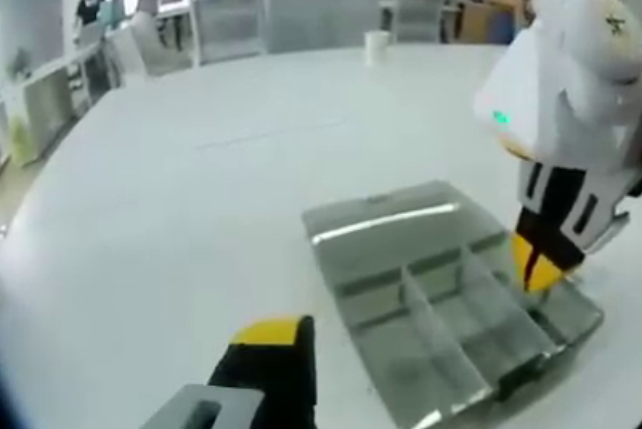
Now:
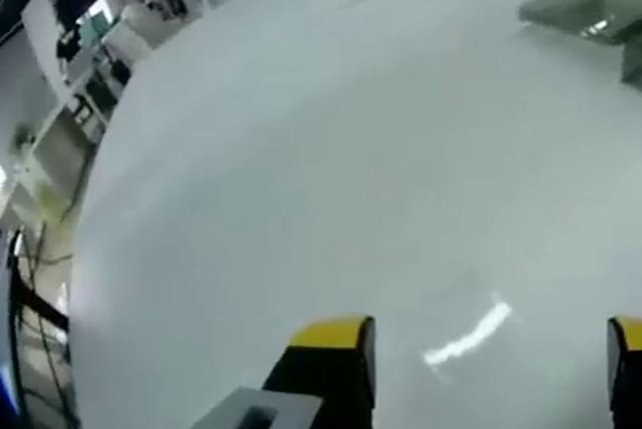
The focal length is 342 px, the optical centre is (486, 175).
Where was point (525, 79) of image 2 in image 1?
[267, 299]
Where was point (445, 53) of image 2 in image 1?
[238, 243]
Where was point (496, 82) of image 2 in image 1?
[246, 293]
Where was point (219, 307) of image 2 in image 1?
out of view
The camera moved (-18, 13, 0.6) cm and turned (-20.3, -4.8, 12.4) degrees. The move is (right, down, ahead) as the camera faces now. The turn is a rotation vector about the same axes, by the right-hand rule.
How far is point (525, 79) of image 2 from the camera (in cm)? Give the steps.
Match in image 1: (267, 299)
Lens distortion: too large to triangulate
Depth ≈ 27.0 cm
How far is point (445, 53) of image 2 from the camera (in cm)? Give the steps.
Match in image 1: (238, 243)
Lens distortion: too large to triangulate
Depth ≈ 30.3 cm
